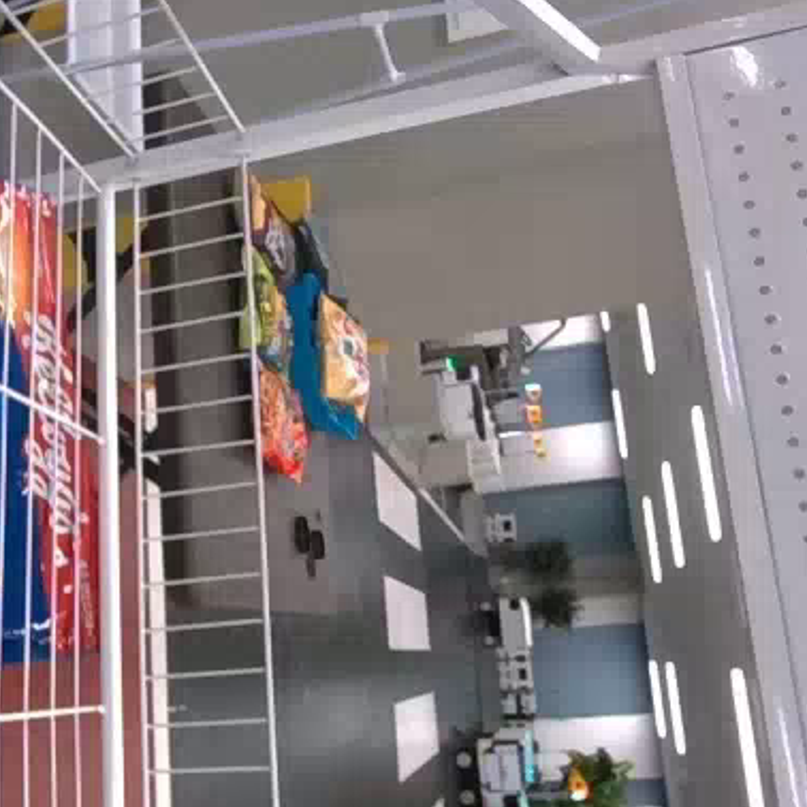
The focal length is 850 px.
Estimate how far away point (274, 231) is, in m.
1.47
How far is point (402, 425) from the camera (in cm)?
629.0
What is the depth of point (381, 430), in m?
6.19
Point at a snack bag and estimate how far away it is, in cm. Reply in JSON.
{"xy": [282, 417], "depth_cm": 136.0}
